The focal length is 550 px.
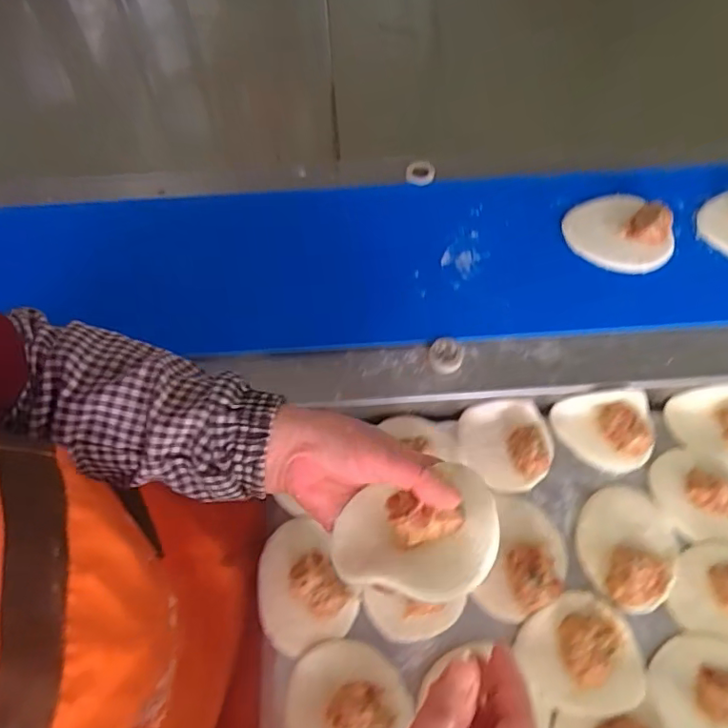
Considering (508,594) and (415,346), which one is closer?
(508,594)

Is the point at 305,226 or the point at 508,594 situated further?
the point at 305,226

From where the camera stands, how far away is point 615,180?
23.64 inches

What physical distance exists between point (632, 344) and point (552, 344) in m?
0.076

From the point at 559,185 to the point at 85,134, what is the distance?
1558 millimetres

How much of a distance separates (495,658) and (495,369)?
10.52 inches

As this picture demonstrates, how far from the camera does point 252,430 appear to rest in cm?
34.0

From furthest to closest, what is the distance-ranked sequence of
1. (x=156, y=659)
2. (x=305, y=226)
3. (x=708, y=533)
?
(x=305, y=226) > (x=708, y=533) > (x=156, y=659)

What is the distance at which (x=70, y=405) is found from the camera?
32.8 cm

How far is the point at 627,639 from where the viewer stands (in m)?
0.427

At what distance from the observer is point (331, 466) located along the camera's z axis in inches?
13.28

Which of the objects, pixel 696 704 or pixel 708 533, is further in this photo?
pixel 708 533

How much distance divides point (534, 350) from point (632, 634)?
24.6 cm

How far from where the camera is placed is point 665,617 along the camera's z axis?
0.441 meters

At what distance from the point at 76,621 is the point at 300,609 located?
213 mm

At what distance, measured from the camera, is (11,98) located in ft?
5.367

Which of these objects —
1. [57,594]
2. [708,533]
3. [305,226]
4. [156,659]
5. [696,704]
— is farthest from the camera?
[305,226]

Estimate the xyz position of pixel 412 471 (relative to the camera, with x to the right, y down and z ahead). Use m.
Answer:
(0.028, 0.063, 0.322)

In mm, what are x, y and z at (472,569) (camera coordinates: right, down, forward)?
(63, 119, 318)

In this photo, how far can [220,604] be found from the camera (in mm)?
475

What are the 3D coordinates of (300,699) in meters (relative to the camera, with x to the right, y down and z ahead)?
(-0.048, 0.256, 0.417)

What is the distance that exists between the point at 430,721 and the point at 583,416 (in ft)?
1.084

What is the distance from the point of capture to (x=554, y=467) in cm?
50.2
